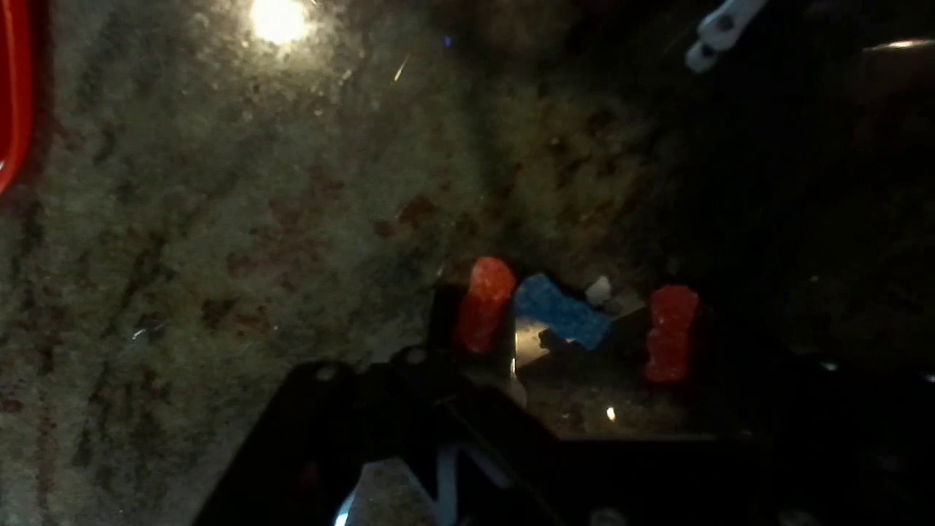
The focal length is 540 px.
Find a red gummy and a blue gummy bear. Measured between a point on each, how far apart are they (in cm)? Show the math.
Red gummy: at (485, 304), depth ≈ 16.0 cm
Blue gummy bear: at (566, 315), depth ≈ 16.1 cm
Difference in the image plane ≈ 2.5 cm
Depth difference = 16.1 - 16.0 = 0.1 cm
Straight-line distance = √(difference in the image plane² + depth difference²) = √(2.5² + 0.1²) = 2.5 cm
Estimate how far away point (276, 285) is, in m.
0.167
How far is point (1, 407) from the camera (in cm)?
19.2
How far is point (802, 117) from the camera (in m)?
0.138
